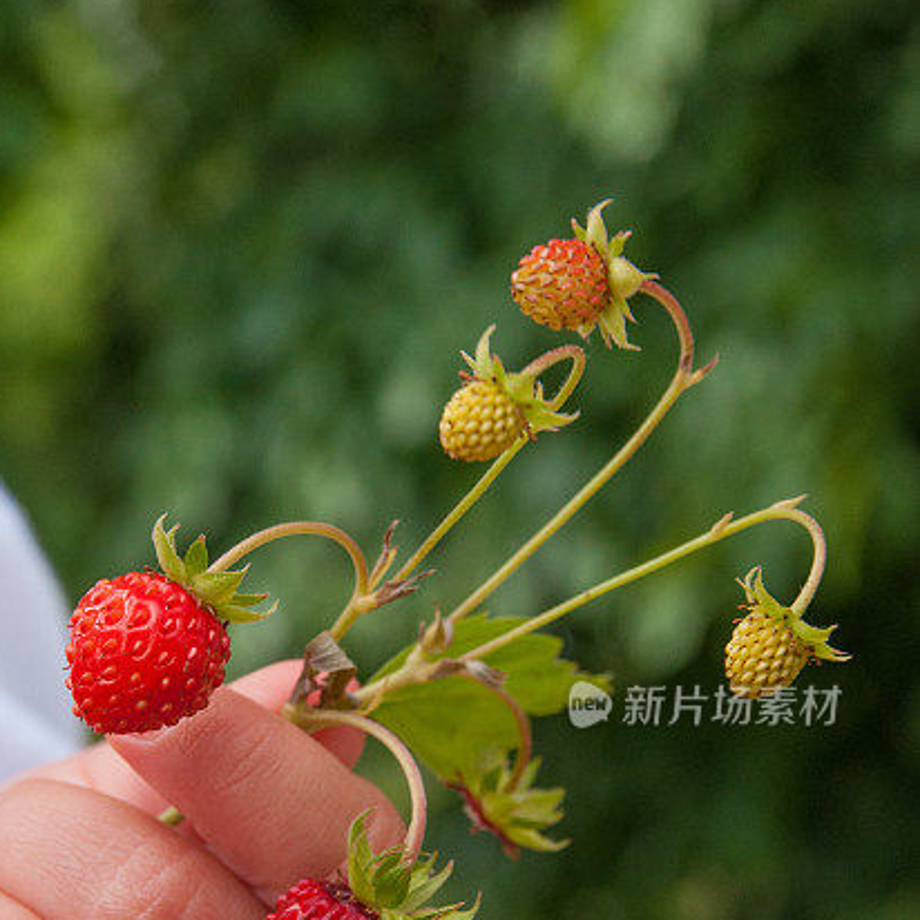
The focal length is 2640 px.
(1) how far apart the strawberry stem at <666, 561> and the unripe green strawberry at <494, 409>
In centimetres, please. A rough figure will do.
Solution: 2
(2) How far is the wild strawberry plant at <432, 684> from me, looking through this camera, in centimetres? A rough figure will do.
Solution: 22
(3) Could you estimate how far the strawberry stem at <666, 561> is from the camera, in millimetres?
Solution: 195
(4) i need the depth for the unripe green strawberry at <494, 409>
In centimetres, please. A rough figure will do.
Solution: 20
